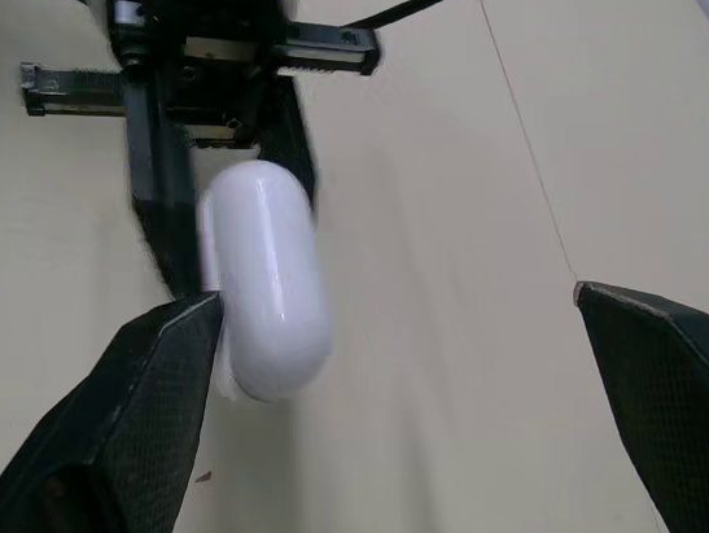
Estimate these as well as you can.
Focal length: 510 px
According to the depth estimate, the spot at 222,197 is 12.0 cm from the camera.
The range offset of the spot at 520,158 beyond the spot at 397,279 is 9.4 cm.
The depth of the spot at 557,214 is 35.7 cm.
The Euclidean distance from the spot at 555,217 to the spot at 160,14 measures 29.6 cm.
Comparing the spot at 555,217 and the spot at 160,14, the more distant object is the spot at 555,217.
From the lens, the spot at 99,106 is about 15.0 cm away.
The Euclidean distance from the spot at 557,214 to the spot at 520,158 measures 4.9 cm.
